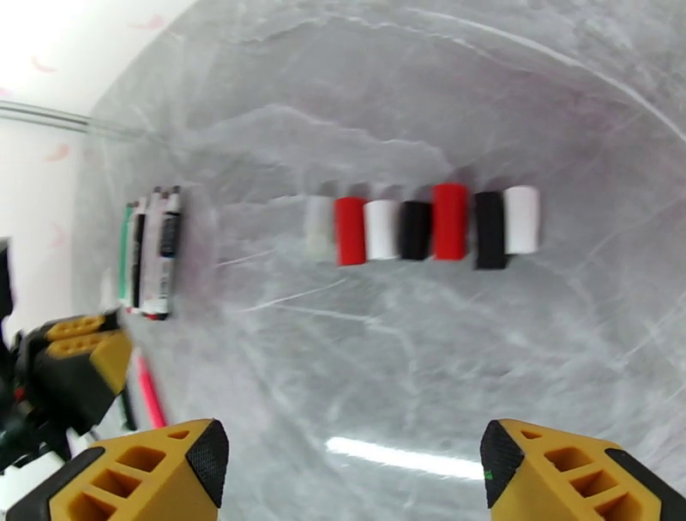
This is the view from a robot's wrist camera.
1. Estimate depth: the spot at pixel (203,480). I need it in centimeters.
The spot at pixel (203,480) sits about 7.3 centimeters away.
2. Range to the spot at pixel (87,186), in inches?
It's about 20.9 inches away.
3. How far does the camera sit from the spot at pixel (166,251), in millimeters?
Its depth is about 314 millimeters.
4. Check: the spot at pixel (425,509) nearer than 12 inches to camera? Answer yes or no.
Yes.
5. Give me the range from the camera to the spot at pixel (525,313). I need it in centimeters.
I'd say 16.5 centimeters.
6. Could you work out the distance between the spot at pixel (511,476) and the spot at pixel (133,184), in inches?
Around 19.0 inches.
